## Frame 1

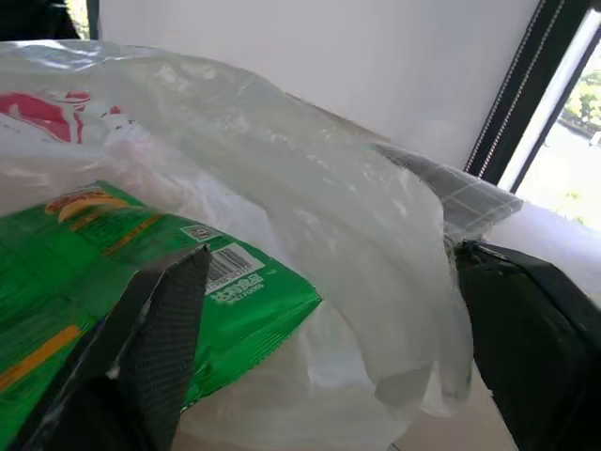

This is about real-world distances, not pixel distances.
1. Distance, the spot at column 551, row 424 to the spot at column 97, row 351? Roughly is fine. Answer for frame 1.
approximately 8 centimetres
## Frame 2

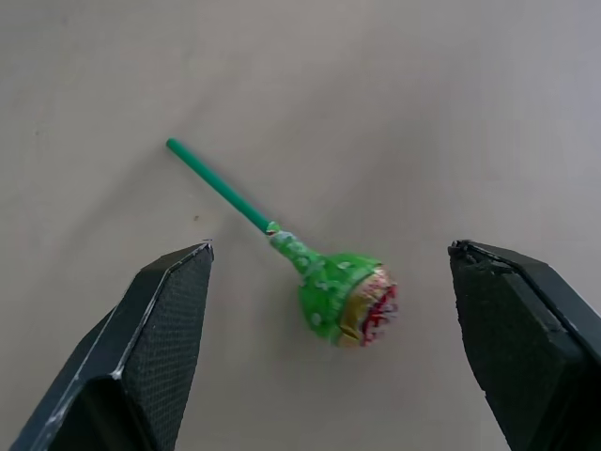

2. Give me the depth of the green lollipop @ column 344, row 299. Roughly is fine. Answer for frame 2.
approximately 10 centimetres
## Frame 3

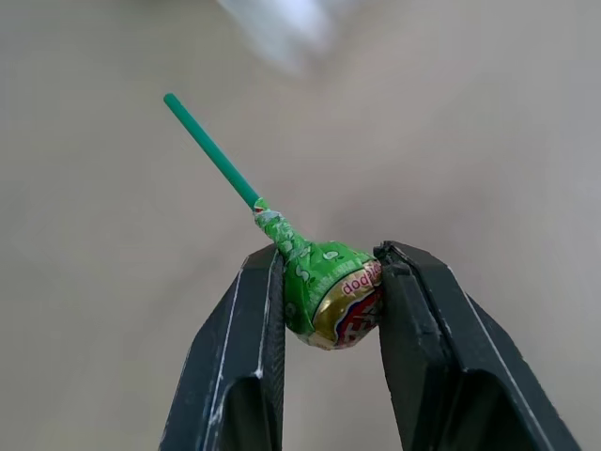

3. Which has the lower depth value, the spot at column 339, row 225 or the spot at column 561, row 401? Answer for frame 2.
the spot at column 561, row 401
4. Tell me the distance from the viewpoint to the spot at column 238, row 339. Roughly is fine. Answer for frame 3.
approximately 6 centimetres
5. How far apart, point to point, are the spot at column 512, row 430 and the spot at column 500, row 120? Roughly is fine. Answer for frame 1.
approximately 64 centimetres
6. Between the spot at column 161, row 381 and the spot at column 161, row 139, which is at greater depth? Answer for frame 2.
the spot at column 161, row 139
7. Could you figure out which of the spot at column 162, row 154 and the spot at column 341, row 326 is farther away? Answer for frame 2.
the spot at column 162, row 154
